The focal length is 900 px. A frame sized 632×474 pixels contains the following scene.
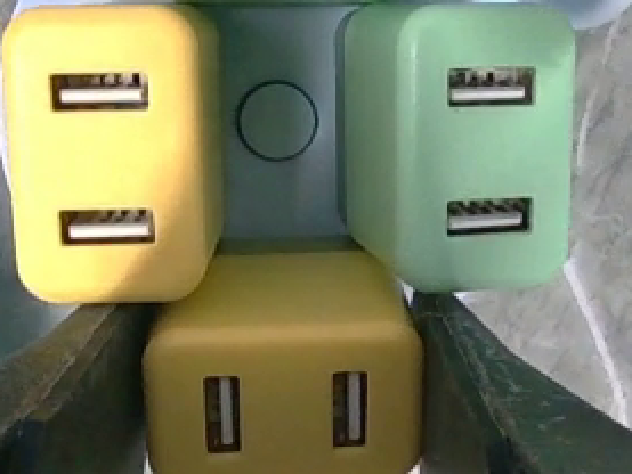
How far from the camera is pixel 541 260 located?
0.125 metres

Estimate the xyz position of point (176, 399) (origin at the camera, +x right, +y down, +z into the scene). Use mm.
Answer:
(-19, 22, 124)

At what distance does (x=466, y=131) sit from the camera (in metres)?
0.120

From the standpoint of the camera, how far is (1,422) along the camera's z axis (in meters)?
0.087

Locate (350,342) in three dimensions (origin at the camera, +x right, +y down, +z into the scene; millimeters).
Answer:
(5, 15, 124)

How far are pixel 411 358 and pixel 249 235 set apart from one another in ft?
0.144

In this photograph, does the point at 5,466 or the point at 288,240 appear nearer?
the point at 5,466

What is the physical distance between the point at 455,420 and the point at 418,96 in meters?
0.042

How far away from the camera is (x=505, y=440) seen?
8.5cm

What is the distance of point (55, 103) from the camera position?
11.5 centimetres

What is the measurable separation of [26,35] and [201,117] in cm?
2.5

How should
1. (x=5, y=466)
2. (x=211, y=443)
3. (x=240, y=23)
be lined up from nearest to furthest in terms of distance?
(x=5, y=466) < (x=211, y=443) < (x=240, y=23)

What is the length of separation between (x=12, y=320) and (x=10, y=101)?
9.1 cm

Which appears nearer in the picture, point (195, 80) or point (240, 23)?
point (195, 80)

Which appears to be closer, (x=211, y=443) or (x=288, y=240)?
(x=211, y=443)

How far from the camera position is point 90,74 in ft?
0.375

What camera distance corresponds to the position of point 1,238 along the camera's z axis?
191 millimetres

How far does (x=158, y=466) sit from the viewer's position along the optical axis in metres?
0.127

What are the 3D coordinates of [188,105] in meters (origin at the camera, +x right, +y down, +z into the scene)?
(-0.017, -0.017, 0.117)

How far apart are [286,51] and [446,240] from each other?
4.8 centimetres

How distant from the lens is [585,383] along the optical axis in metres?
0.215

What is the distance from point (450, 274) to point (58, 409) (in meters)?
0.057

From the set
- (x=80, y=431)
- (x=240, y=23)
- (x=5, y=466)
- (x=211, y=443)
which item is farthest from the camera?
(x=240, y=23)
